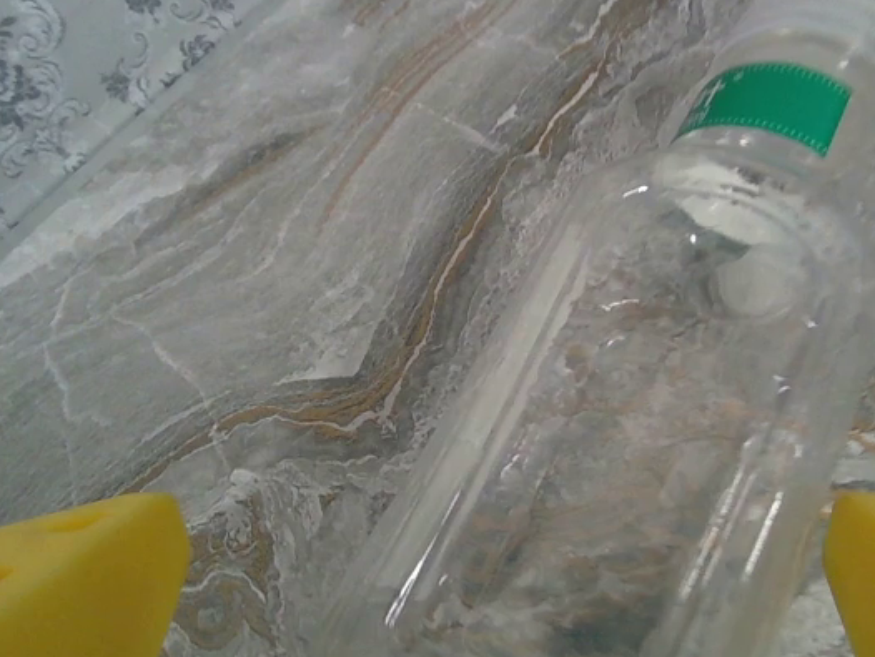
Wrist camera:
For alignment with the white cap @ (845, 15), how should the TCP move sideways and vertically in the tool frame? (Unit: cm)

Jog 7.2 cm to the right and 6.5 cm up.

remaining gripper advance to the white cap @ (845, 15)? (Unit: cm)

7.9 cm from the fingertips.

